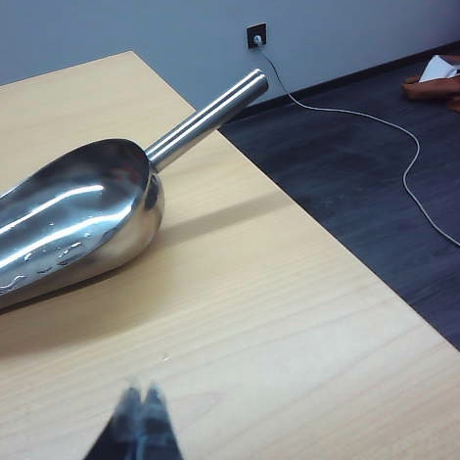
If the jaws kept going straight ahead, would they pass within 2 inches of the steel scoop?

no

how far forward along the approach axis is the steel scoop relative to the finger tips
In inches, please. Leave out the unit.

8.2

